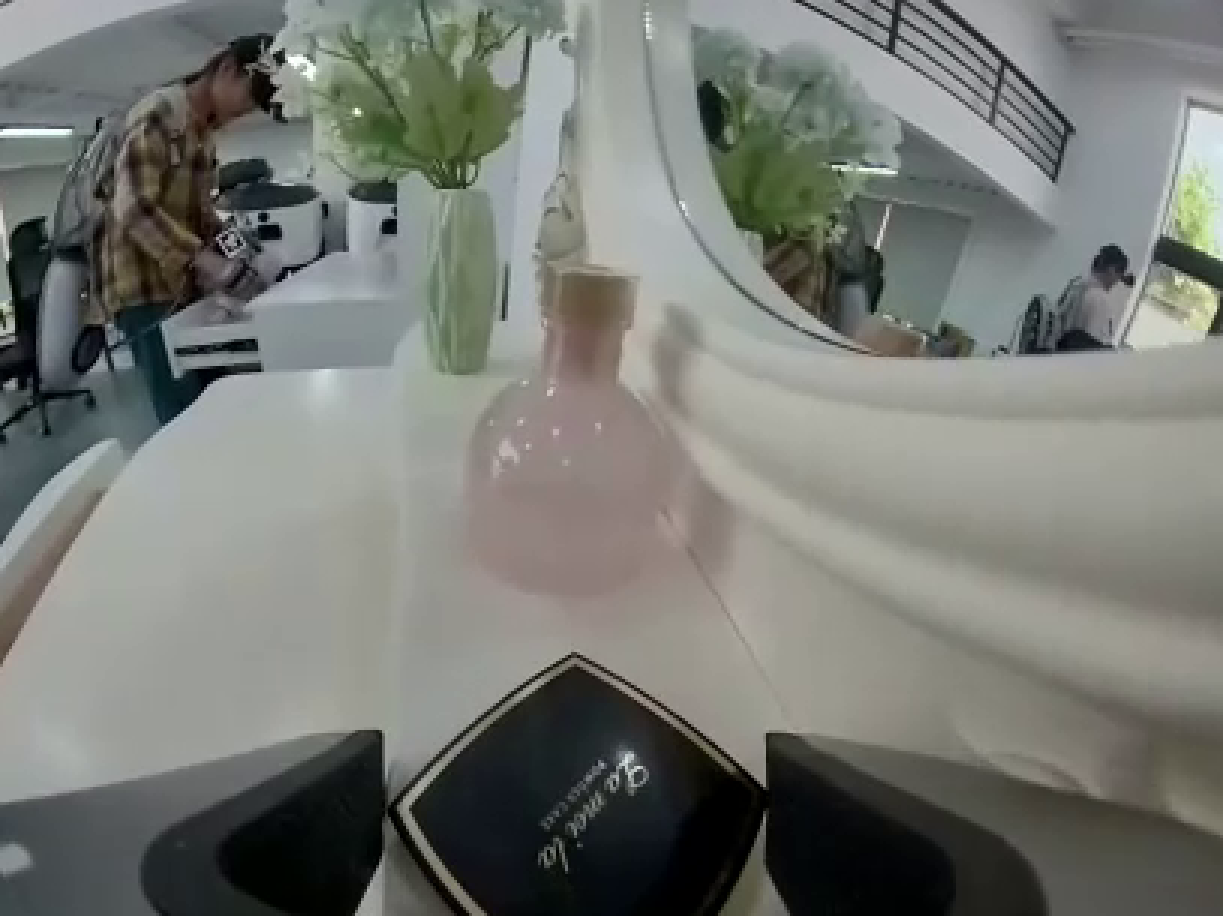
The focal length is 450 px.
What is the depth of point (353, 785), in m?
0.081
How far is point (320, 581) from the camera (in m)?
0.275
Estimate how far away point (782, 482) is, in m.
0.107
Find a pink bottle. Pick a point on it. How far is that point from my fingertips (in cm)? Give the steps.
Where the fingertips would meet: at (539, 725), depth ≈ 10.7 cm
Pink bottle: at (566, 464), depth ≈ 15.7 cm
Forward = object depth - fingertip depth = 15.7 - 10.7 = 5.0 cm
Right of the fingertips ≈ 0.7 cm
Down from the fingertips ≈ -7.0 cm
Straight-line distance = sqrt(forward^2 + right^2 + down^2) = sqrt(5.0^2 + 0.7^2 + (-7.0)^2) = 8.6 cm
